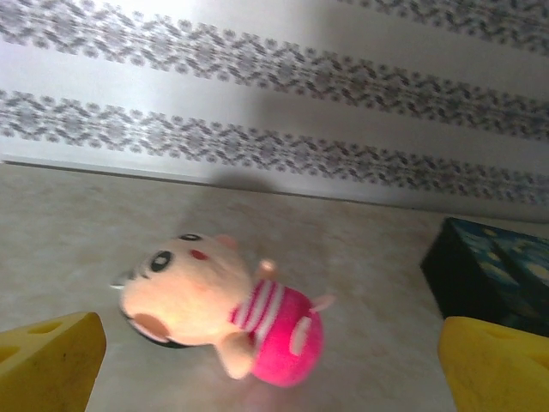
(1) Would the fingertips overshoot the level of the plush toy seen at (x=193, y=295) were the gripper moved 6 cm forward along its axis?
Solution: nope
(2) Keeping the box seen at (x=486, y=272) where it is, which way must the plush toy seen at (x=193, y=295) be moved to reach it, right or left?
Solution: right
